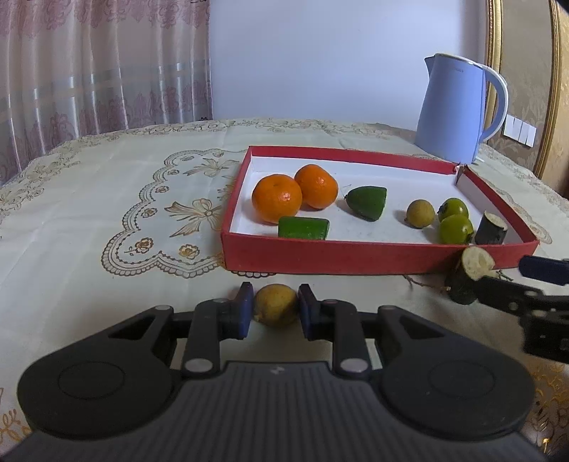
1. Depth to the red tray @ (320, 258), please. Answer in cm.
The depth of the red tray @ (320, 258) is 17.7 centimetres.
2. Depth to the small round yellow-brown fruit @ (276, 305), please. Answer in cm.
The depth of the small round yellow-brown fruit @ (276, 305) is 13.8 centimetres.
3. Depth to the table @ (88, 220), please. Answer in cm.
The depth of the table @ (88, 220) is 23.4 centimetres.
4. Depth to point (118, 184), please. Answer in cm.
The depth of point (118, 184) is 30.5 centimetres.
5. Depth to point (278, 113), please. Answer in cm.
The depth of point (278, 113) is 116.7 centimetres.
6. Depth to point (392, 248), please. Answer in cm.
The depth of point (392, 248) is 17.0 centimetres.
